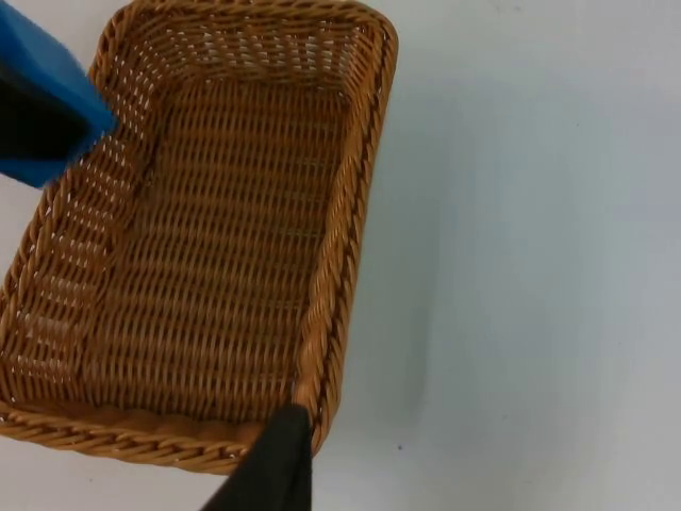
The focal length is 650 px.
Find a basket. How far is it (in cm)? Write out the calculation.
Position in the image: (342, 266)
Opposite edges: (42, 198), (359, 251)
Size in the image = √((359 − 42)² + (251 − 198)²) = 321 px
Actual size ≈ 18.7 cm
Depth = focal length × actual size / size in the image = 650 × 18.7 / 321 = 37.9 cm
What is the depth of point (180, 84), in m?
0.463
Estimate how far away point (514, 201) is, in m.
0.434
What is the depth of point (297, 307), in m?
0.399
